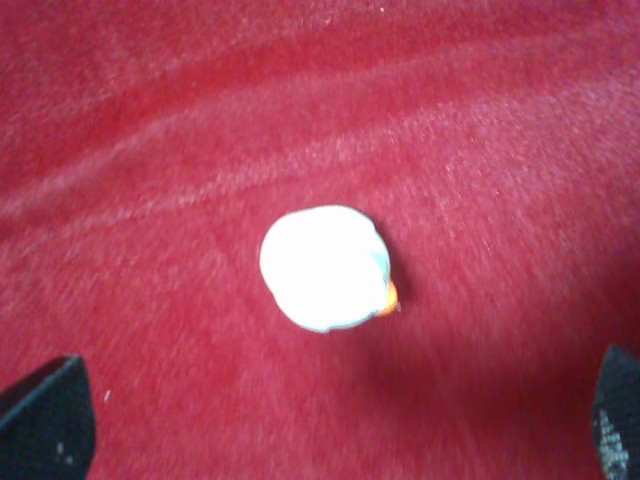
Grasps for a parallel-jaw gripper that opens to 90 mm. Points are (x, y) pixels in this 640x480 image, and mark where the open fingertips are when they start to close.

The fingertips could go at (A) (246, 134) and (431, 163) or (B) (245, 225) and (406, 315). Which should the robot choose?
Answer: B

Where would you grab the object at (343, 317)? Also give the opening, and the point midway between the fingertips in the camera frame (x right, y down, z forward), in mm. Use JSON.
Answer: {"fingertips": [[242, 292], [408, 236]], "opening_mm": 67, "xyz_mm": [2, 11, 232]}

